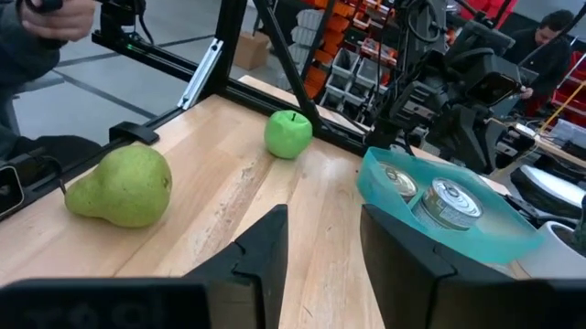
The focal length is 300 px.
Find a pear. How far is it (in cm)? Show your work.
Pixel: (124, 186)
Edge pixels: (110, 222), (131, 144)
Size in the image = √((131 − 110)² + (222 − 144)²) = 81 px
Real size ≈ 7.7 cm
Distance = focal length × real size / size in the image = 300 × 7.7 / 81 = 28.5 cm
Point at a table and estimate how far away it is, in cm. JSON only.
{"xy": [311, 215], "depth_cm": 41.4}
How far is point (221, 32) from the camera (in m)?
0.554
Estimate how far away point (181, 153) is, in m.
0.425
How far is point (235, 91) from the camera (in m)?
0.625
